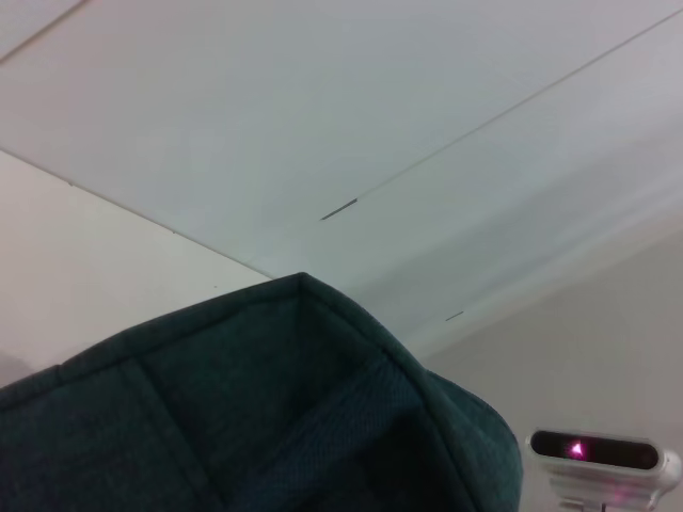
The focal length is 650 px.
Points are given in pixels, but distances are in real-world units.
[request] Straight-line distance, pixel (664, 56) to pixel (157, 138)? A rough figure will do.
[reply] 20 inches
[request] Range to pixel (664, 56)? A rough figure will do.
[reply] 25 inches
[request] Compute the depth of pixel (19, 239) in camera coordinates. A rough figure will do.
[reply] 15 inches
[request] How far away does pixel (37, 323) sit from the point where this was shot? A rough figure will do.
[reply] 14 inches
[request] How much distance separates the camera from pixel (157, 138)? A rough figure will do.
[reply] 18 inches
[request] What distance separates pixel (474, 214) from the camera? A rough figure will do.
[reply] 33 inches
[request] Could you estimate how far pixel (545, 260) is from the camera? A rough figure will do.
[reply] 46 inches
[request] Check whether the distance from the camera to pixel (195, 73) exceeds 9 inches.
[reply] yes
